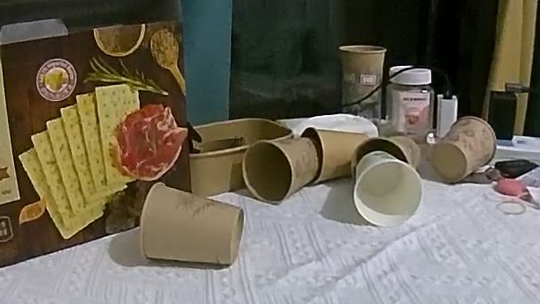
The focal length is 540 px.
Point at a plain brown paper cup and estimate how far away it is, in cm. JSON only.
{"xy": [284, 166], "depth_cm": 64.6}
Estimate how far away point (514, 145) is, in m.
0.745
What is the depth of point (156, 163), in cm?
57.4
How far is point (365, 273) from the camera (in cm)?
48.1
